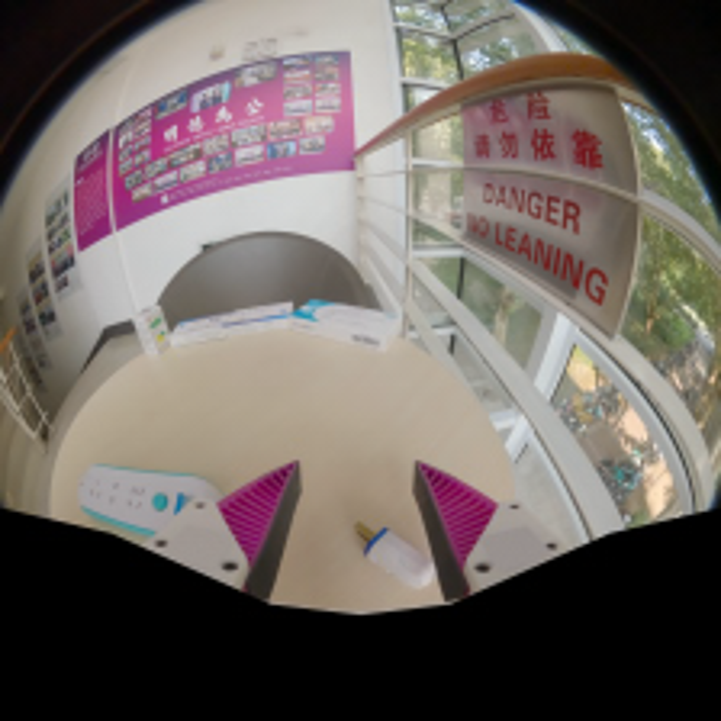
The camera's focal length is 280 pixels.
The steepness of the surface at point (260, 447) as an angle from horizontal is 0 degrees.
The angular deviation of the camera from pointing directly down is 53 degrees.
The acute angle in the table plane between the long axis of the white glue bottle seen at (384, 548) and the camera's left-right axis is 41 degrees.
